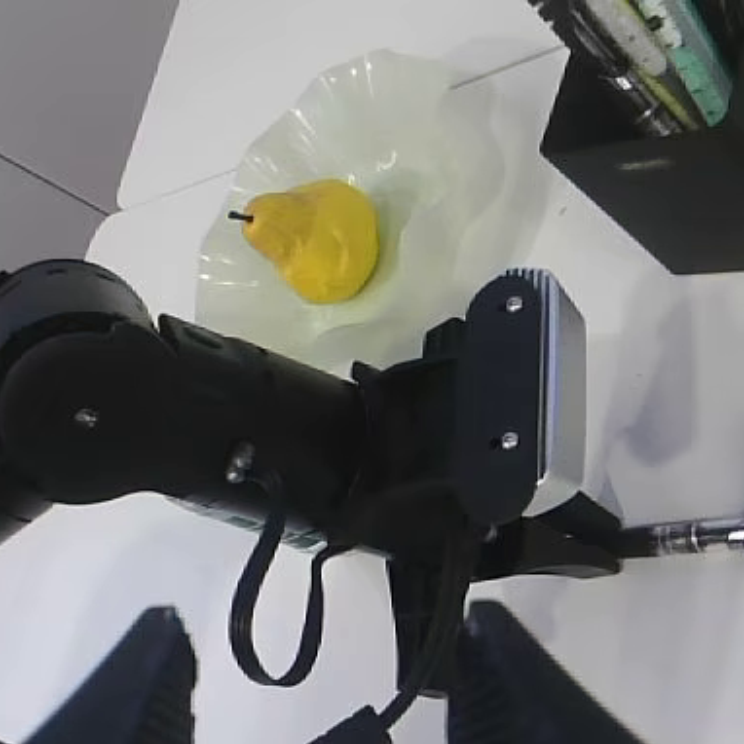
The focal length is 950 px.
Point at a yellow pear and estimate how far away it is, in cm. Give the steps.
Position in the image: (314, 238)
Opposite edges: (282, 191), (367, 283)
Size in the image = sqrt((367 - 282)^2 + (283 - 191)^2) = 125 px
Physical size ≈ 7.3 cm
Depth = focal length * physical size / size in the image = 950 * 7.3 / 125 = 55.5 cm
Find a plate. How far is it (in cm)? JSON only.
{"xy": [435, 137], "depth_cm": 55.7}
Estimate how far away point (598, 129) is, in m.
0.38
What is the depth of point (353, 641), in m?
0.49
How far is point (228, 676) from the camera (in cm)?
55.6
